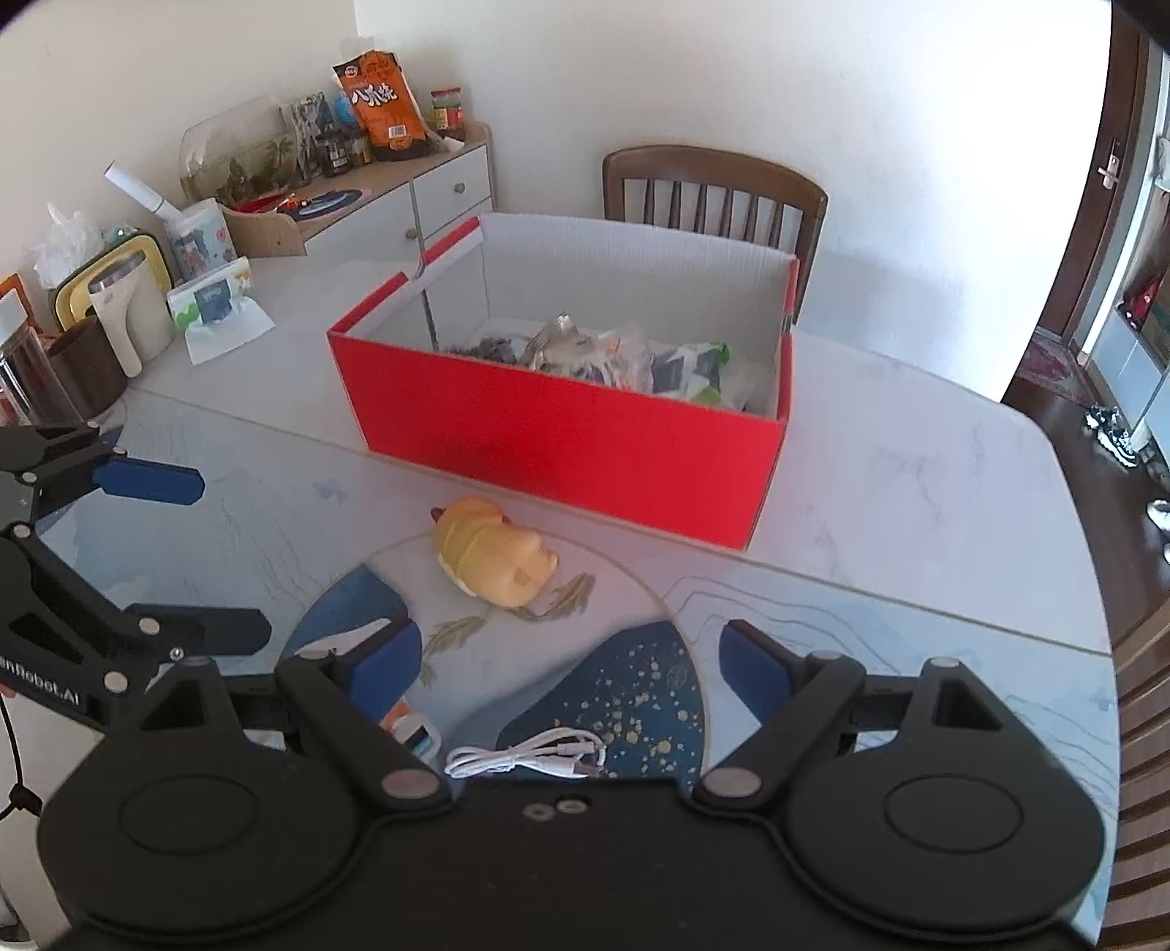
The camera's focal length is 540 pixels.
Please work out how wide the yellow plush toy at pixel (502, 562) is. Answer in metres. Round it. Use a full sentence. The yellow plush toy at pixel (502, 562) is roughly 0.04m across.
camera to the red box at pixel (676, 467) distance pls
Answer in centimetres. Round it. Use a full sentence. The range from the camera to the red box at pixel (676, 467) is 27cm.
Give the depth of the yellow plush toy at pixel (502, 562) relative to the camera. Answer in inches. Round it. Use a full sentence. From where the picture was taken, the yellow plush toy at pixel (502, 562) is about 10in away.
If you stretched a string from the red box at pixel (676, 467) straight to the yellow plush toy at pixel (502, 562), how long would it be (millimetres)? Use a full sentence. The vector from the red box at pixel (676, 467) to the yellow plush toy at pixel (502, 562) has a length of 98mm.
